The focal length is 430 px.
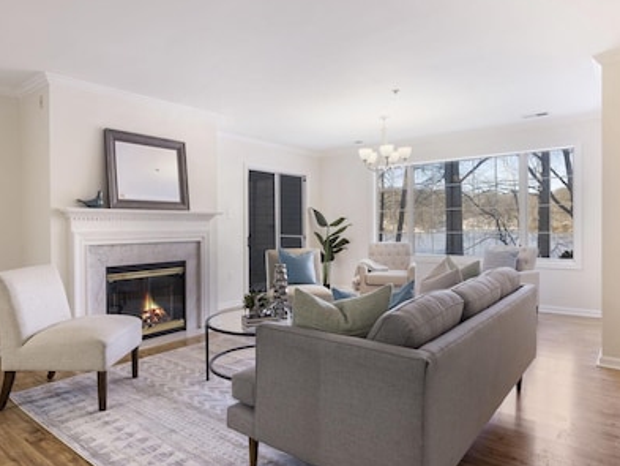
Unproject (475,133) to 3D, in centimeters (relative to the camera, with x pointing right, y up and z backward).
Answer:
(235, 144, -633)

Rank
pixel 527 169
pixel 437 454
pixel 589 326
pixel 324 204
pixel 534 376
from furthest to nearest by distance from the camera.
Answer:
pixel 324 204 → pixel 527 169 → pixel 589 326 → pixel 534 376 → pixel 437 454

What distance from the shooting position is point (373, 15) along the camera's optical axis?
2729 millimetres

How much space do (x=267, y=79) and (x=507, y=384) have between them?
3032 mm

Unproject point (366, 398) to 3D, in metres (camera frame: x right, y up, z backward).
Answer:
(0.20, -0.62, -1.62)

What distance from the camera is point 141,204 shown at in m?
4.13

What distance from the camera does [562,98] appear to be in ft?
15.9

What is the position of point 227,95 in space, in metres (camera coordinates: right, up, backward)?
(-0.86, 1.41, -4.29)

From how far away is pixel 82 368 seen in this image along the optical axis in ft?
8.57

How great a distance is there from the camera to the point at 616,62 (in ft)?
11.8

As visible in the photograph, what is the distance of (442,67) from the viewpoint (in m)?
3.72

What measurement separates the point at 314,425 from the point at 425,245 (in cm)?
545

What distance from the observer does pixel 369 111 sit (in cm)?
505

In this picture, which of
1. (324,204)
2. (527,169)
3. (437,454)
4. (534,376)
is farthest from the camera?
(324,204)

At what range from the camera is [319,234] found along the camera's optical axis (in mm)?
7310

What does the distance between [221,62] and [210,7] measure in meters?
0.89

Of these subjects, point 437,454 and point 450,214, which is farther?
point 450,214

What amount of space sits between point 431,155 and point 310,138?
1.89m

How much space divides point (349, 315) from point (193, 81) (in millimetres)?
2934

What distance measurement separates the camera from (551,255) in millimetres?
5972

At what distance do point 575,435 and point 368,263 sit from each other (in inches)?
143

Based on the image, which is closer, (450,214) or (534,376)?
(534,376)
